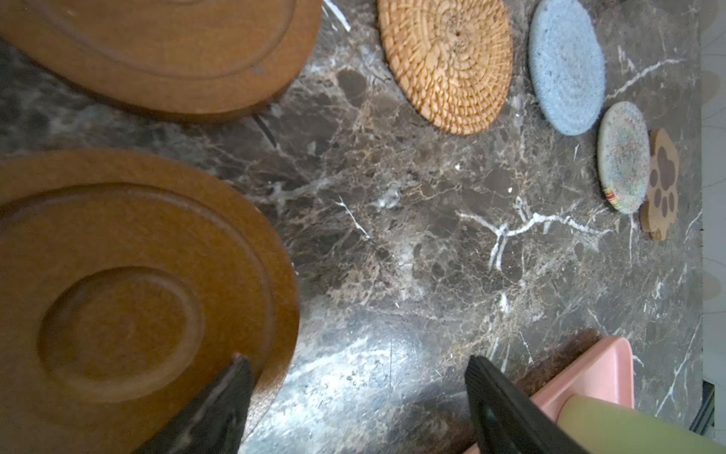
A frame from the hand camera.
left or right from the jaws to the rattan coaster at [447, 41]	right
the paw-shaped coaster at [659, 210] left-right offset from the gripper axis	0.365 m to the right
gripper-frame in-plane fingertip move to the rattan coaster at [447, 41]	0.053 m to the right / 0.112 m up
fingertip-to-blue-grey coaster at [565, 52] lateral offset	0.168 m to the right
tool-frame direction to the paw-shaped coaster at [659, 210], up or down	down
